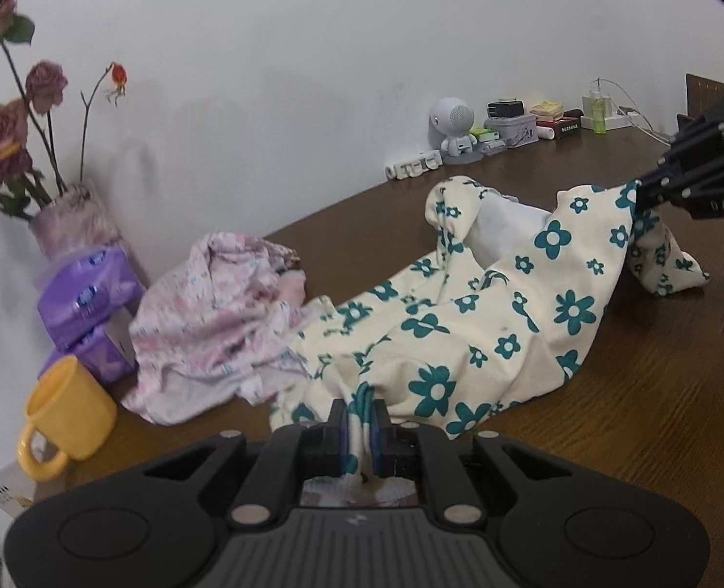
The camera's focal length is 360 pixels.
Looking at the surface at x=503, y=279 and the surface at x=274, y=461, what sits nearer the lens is the surface at x=274, y=461.
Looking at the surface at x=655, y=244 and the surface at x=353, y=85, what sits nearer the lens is the surface at x=655, y=244.
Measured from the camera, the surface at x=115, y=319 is 0.38 metres away.
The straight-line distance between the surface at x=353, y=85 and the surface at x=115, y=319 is 0.54 metres.
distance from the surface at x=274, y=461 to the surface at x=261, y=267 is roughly 0.32 metres
